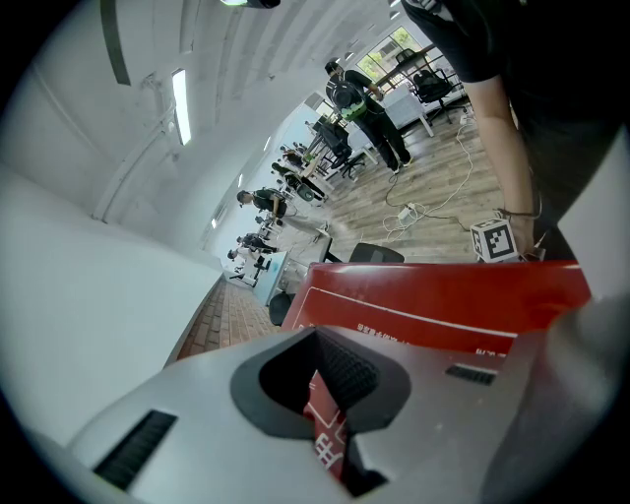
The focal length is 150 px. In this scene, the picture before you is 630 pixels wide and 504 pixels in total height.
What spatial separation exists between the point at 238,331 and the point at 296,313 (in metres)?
0.867

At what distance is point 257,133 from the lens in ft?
8.654

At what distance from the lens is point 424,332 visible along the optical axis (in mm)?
61

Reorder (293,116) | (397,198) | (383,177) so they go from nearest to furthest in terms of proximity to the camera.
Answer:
(397,198) → (383,177) → (293,116)

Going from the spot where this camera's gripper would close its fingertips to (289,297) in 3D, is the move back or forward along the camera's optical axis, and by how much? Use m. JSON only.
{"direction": "forward", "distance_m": 1.034}

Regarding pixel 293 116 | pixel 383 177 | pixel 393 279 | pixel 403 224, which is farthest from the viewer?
pixel 293 116

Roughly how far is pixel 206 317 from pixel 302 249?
9.060 ft

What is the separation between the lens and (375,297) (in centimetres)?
9.9

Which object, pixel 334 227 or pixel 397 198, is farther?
pixel 334 227

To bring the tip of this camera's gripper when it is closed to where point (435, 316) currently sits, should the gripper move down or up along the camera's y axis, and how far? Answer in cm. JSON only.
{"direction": "up", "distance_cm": 2.0}

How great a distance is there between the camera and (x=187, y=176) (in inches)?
86.73

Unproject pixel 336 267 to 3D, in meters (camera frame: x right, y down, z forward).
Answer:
(0.024, 0.016, 0.156)

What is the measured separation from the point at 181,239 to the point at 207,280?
2.330 metres

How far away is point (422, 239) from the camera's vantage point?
1459 millimetres

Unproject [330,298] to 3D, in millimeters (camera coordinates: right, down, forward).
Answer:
(16, 44, 138)

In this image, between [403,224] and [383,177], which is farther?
[383,177]

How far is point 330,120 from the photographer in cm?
293.4

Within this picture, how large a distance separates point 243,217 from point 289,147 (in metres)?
2.401

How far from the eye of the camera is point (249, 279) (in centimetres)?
288.6

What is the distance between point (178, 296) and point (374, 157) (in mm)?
4028

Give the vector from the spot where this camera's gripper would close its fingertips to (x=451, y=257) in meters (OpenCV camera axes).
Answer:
(1.336, -0.006, 1.027)

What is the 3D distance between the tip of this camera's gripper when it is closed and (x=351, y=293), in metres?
0.032

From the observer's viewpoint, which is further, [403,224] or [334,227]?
[334,227]

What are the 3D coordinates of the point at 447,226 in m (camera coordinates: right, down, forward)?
(1.450, -0.279, 1.271)

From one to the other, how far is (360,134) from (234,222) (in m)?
3.651

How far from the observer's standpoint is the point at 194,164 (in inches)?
86.39

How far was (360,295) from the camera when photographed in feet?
0.363
